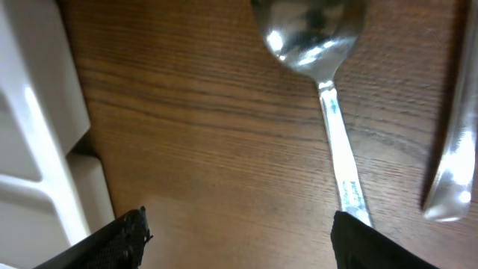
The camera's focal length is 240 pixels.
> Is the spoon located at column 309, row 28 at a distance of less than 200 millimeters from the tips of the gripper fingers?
Yes.
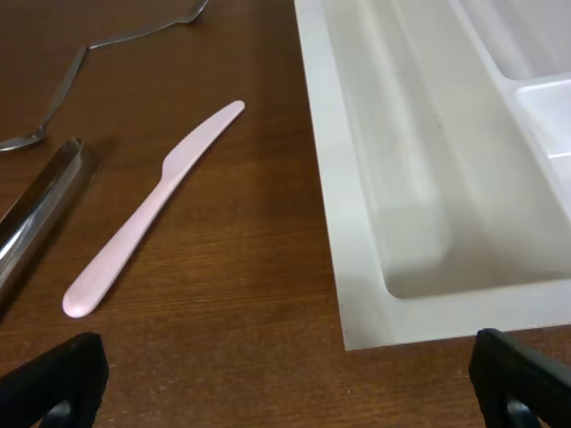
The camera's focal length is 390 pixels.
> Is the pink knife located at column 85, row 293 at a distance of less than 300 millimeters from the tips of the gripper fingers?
Yes.
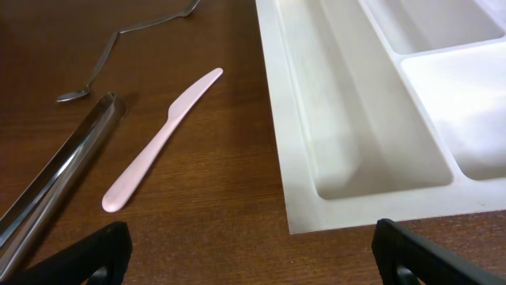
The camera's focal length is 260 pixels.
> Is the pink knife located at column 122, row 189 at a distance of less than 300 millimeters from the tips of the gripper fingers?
Yes.
